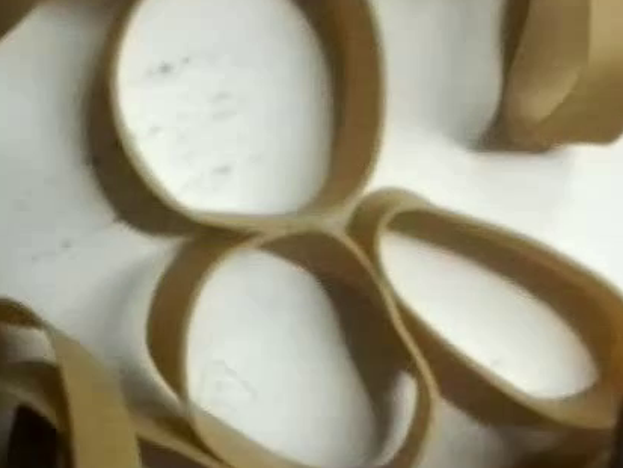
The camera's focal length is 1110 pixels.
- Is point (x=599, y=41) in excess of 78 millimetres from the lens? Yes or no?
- Yes.
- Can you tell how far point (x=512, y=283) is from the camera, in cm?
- It's about 18.4 centimetres away.
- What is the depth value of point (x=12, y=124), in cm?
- 15.6 centimetres, roughly.
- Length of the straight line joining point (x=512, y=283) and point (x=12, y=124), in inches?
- Approximately 3.3 inches.
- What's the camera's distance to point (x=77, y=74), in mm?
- Somewhere near 158 millimetres.
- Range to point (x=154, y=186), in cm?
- I'd estimate 16.0 centimetres.
